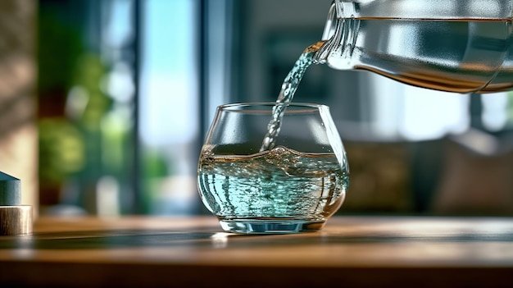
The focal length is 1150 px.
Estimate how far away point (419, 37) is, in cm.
76.8
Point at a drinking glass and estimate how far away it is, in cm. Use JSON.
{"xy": [273, 168], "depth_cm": 71.8}
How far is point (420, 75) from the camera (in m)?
0.782
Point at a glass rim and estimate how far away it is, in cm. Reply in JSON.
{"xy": [270, 104], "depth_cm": 73.7}
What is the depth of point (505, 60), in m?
0.791
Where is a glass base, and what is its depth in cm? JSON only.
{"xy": [270, 226], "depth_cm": 72.6}
